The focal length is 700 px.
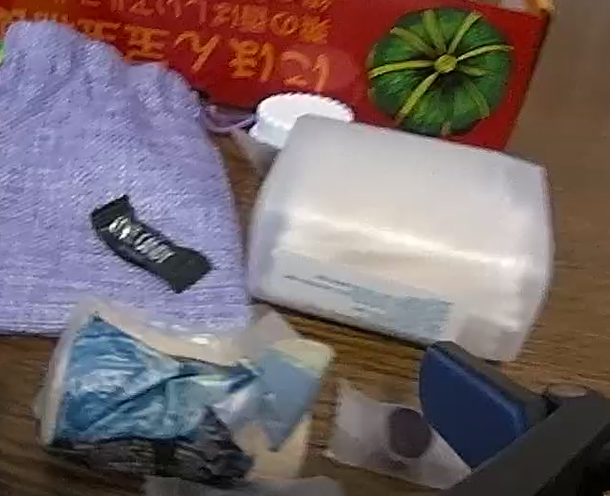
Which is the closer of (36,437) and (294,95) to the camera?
(36,437)

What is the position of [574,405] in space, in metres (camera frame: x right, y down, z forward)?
(0.038, 0.022, 0.091)

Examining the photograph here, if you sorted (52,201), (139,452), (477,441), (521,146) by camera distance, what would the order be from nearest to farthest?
(477,441) < (139,452) < (52,201) < (521,146)

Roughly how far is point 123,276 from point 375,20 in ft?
0.471

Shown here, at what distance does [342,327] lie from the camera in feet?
0.702

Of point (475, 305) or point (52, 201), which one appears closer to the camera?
point (475, 305)

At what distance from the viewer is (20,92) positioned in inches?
9.66

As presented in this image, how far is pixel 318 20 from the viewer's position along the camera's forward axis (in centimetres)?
27.2

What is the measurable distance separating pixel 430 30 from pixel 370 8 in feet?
0.084

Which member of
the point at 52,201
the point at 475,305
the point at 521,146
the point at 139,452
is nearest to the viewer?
the point at 139,452

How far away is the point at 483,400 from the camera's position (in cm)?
11.6

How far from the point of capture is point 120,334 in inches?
6.59

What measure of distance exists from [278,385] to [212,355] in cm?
1.8

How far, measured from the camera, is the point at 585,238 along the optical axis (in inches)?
10.61

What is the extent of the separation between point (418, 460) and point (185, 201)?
114 millimetres

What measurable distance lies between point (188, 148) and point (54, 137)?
0.163 ft

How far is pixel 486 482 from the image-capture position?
73 millimetres

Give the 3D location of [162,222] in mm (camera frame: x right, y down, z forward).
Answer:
(-46, -8, 225)

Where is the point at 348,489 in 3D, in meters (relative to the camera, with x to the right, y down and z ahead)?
(0.012, 0.060, 0.168)

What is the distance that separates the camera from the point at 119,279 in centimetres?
20.5

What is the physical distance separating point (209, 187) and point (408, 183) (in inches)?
2.89

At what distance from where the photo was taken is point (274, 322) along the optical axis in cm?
20.1

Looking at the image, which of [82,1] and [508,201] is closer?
[508,201]
